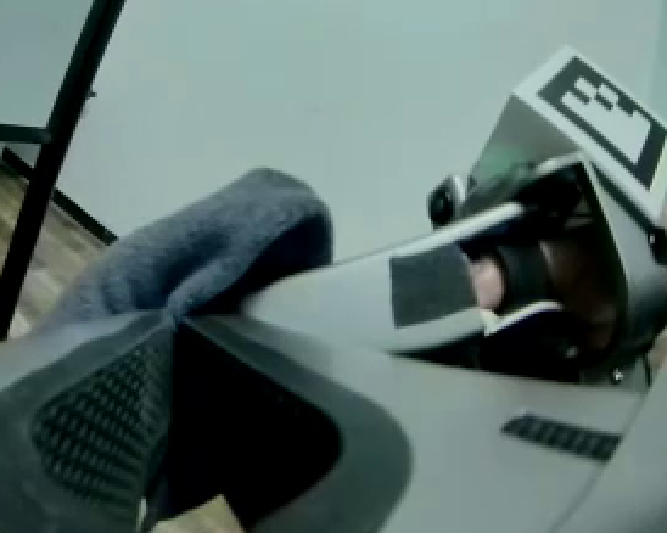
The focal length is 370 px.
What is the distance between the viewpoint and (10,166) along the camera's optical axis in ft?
3.928

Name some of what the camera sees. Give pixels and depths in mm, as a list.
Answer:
- cloth (205,249): 109 mm

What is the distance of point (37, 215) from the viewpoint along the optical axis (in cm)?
31.6

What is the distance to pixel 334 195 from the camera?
120.9 cm

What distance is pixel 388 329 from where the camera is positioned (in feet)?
0.352

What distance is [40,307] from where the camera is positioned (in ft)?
2.797

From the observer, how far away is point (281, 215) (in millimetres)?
117

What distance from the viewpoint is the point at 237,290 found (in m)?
0.116

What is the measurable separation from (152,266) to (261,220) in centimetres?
3.7

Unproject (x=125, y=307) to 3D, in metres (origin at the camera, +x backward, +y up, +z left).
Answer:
(-0.101, -0.016, 0.059)

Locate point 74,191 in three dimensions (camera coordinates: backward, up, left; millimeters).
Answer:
(-1176, 244, 987)

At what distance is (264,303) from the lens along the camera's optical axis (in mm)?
108
